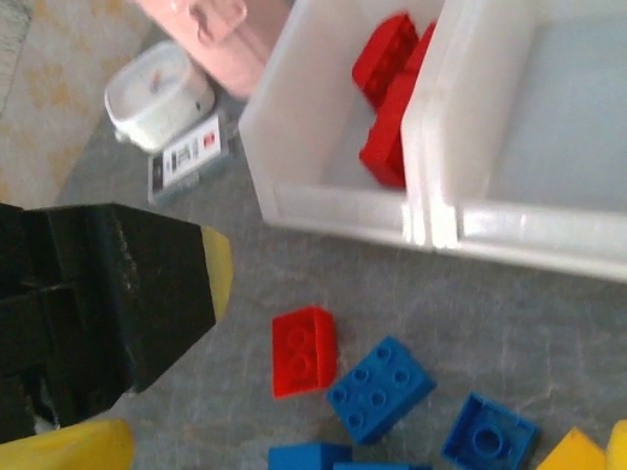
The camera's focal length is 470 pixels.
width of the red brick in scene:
0.04 meters
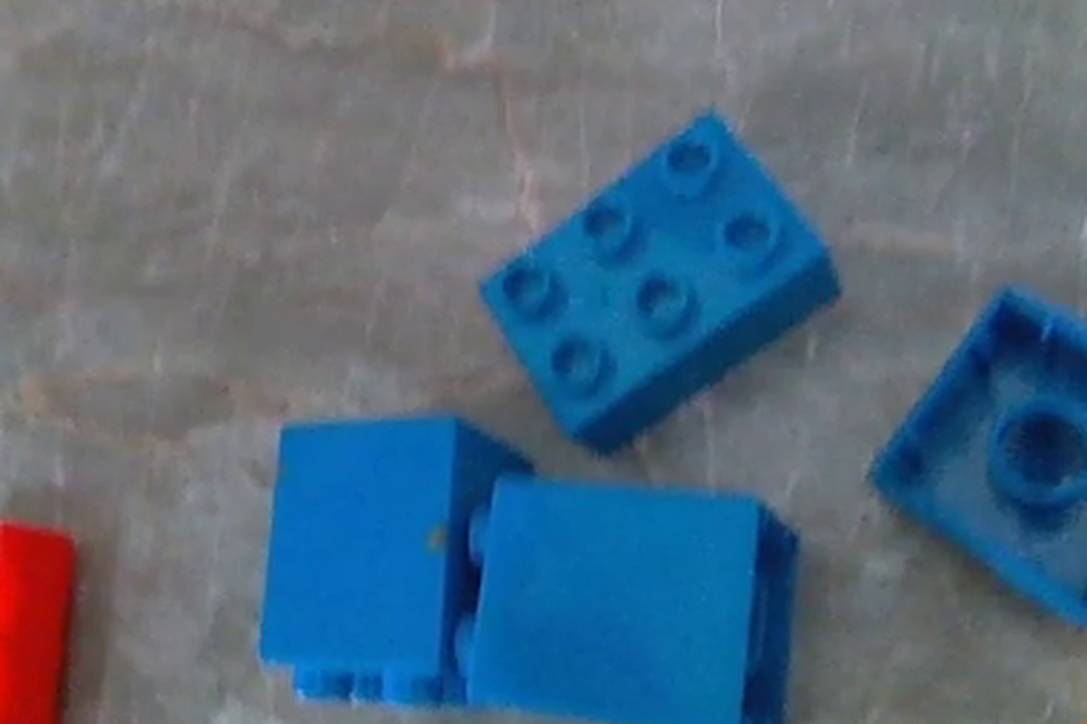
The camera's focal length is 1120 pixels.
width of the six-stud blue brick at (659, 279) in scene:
0.05 meters
